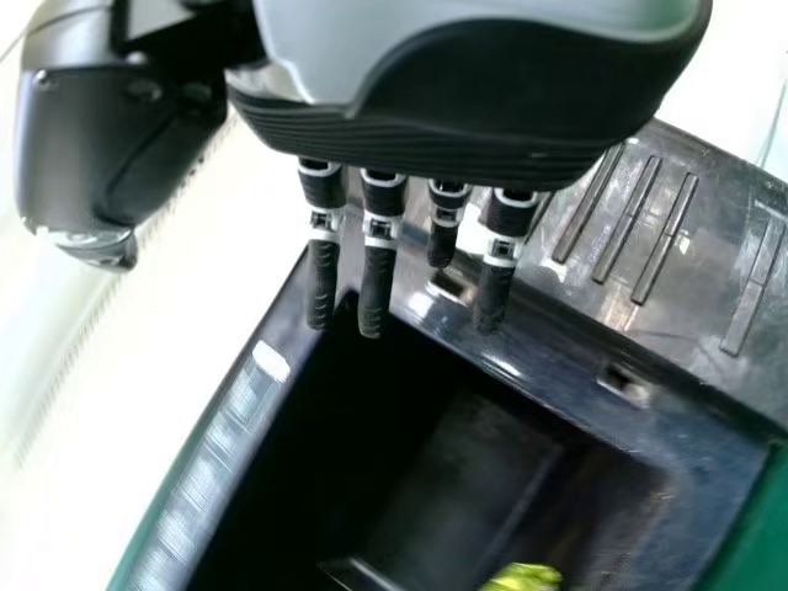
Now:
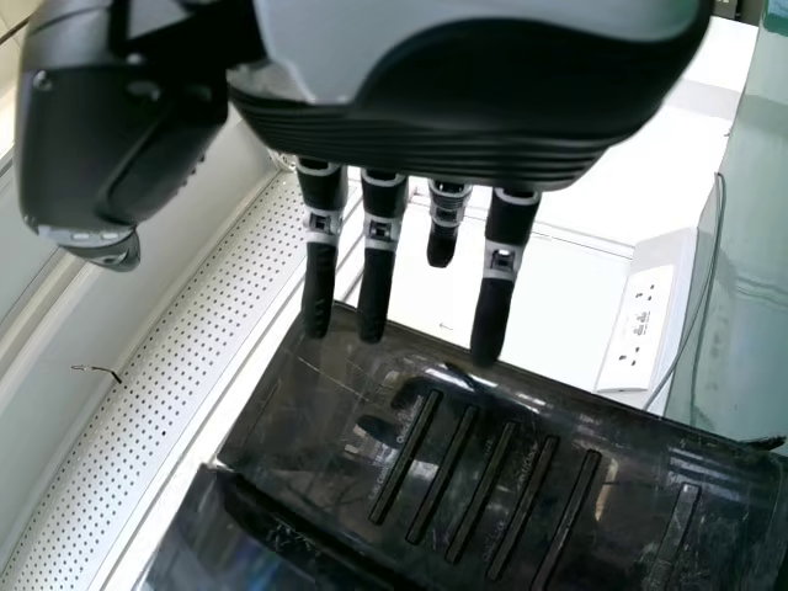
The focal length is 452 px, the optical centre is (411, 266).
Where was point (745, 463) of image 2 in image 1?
out of view
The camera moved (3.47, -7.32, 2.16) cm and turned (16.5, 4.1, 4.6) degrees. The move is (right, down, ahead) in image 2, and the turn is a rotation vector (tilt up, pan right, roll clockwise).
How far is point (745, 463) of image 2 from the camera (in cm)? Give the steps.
Same point in image 1: out of view, so can't triangulate
Estimated depth ≈ 13.8 cm
